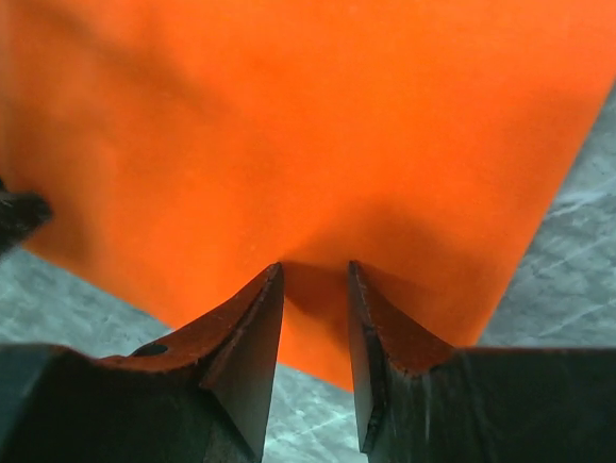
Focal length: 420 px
how about point 610,25, is it farther than 20 cm from the camera
Yes or no? Answer: No.
Where along the depth axis is point 380,244, counting from the camera (cm)? Answer: 13.4 cm.
Out of point 125,145 and point 270,420, which one is the farther away? Answer: Point 270,420.
Quick one: depth of point 449,343 (cm)? Answer: 13.8 cm.
Which is closest to the camera between point 568,251 and point 176,163? Answer: Point 568,251.
How far is point 176,163 located from point 125,145 (cm)? Answer: 2.2 cm.
